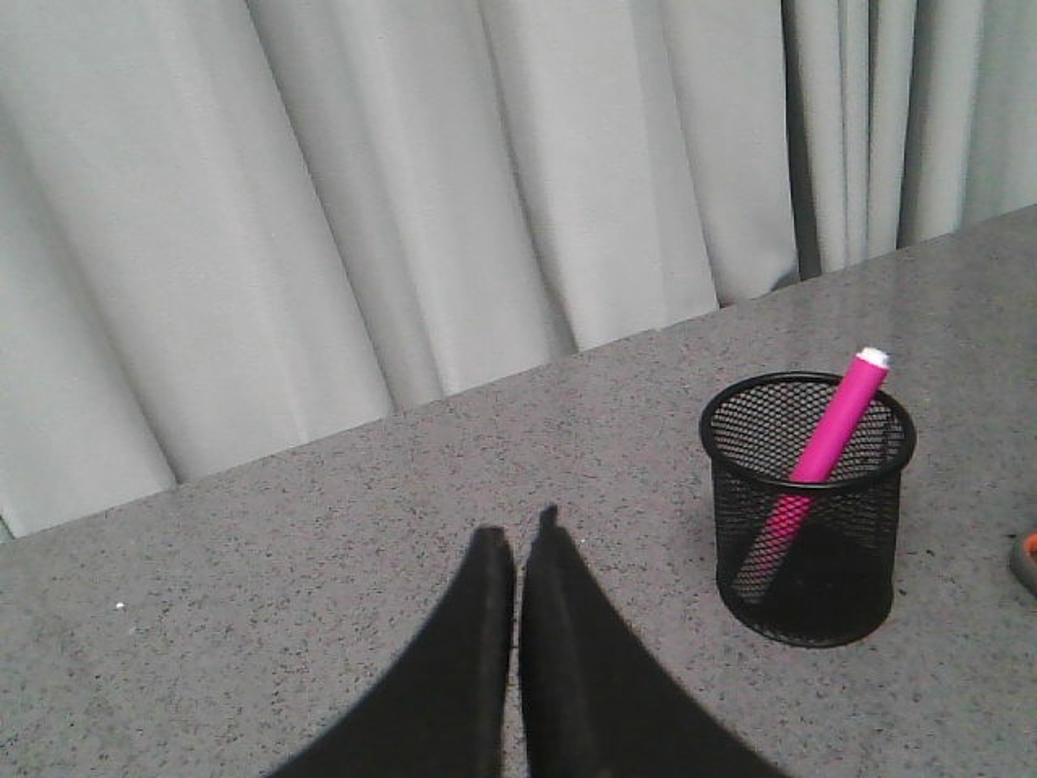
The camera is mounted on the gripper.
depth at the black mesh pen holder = 34.9 cm
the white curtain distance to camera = 49.4 cm
